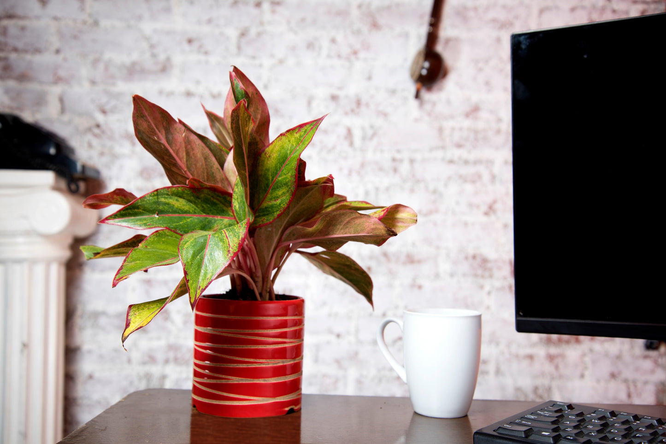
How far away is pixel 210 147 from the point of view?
0.63 m

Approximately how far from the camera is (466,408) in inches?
23.3

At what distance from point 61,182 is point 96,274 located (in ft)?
0.75

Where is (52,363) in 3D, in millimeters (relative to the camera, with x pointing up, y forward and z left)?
(-310, 1051, 614)

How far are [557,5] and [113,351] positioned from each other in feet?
4.54

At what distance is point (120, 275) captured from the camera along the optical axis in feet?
1.53

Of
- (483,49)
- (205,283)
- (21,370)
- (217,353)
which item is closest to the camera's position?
(205,283)

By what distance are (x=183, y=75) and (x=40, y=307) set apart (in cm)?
62

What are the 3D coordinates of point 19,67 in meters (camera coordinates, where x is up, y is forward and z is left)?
(0.37, 1.17, 0.76)

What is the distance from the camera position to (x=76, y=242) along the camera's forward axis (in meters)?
1.15

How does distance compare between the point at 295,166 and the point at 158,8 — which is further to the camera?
the point at 158,8

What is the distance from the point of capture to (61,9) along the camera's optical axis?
3.85 feet

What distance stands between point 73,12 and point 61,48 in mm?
92

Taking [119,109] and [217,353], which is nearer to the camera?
[217,353]

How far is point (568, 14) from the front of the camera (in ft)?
3.96

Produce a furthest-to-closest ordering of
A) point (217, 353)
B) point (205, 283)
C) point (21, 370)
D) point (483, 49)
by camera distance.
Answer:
point (483, 49)
point (21, 370)
point (217, 353)
point (205, 283)

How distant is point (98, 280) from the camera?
1.15m

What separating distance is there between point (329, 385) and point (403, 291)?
0.94 feet

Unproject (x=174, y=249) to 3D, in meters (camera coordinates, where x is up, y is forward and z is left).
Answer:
(-0.03, 0.51, 0.17)

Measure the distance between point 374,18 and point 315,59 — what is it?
178mm

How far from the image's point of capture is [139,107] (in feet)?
1.74

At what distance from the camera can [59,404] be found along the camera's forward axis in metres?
1.08
